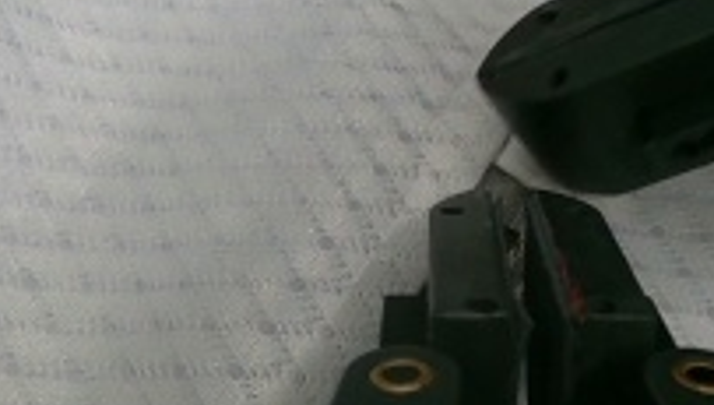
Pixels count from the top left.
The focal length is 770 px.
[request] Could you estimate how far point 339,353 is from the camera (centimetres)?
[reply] 10.8
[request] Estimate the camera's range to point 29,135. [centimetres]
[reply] 11.9
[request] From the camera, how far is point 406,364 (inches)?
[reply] 2.5
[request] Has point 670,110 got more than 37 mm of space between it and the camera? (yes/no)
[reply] yes
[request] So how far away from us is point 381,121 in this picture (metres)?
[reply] 0.123
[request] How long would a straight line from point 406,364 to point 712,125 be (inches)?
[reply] 1.9
